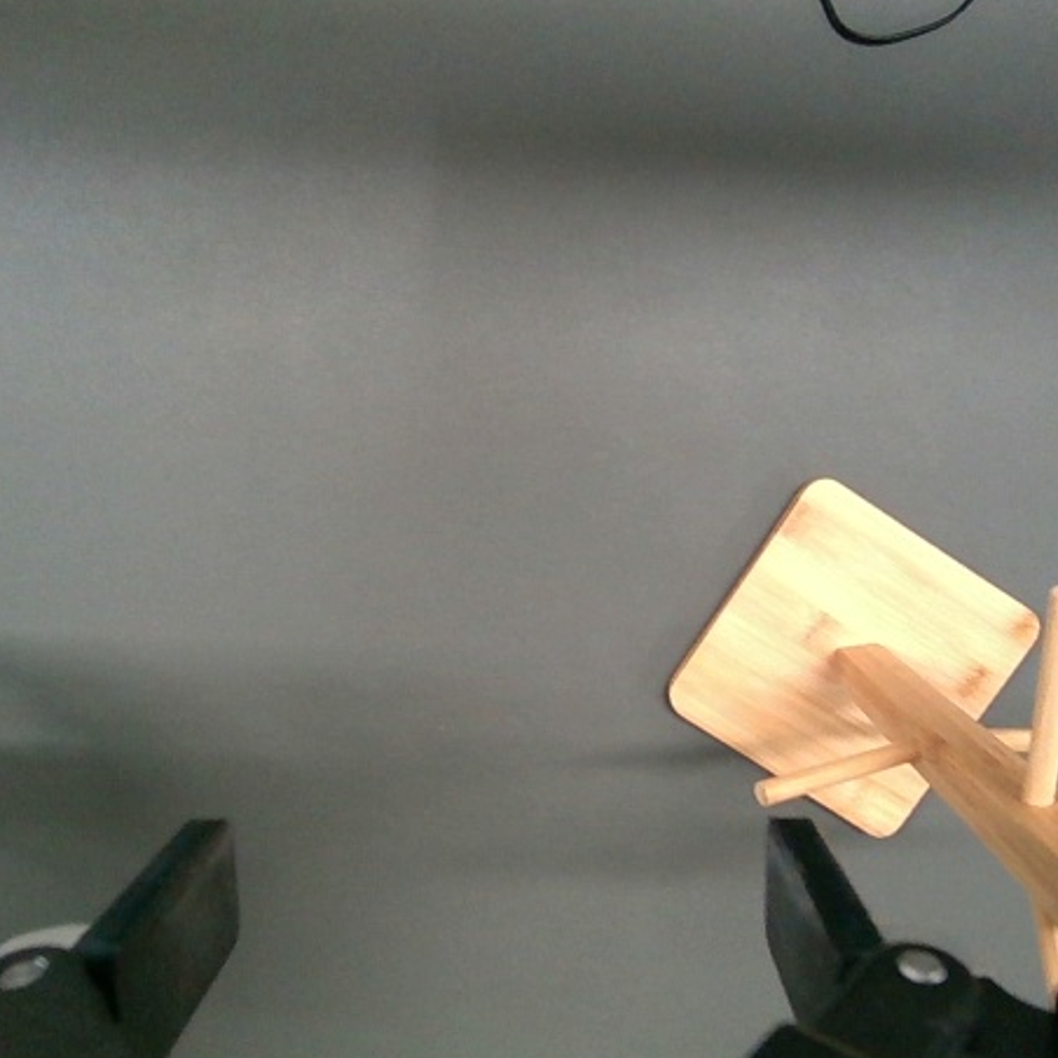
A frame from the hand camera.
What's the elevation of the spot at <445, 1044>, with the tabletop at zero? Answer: The spot at <445, 1044> is 0 mm above the tabletop.
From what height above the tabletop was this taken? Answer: The lens's height over the tabletop is 529 mm.
